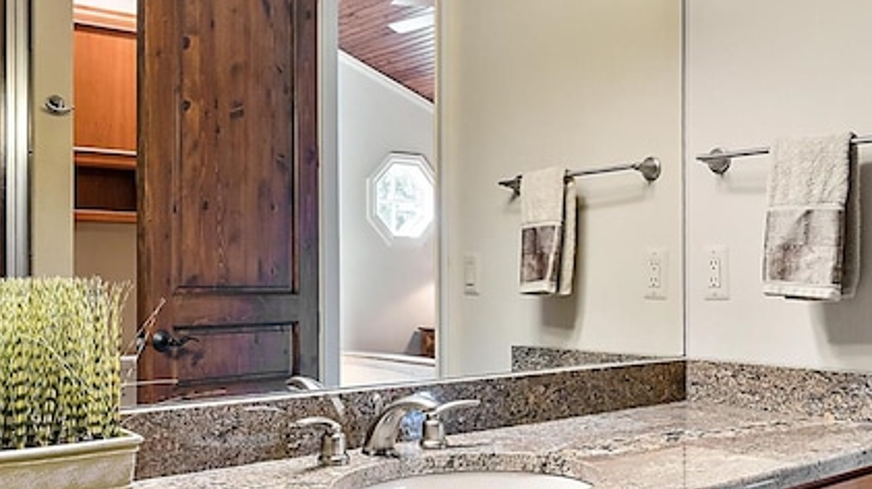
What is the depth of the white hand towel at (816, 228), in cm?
191.4
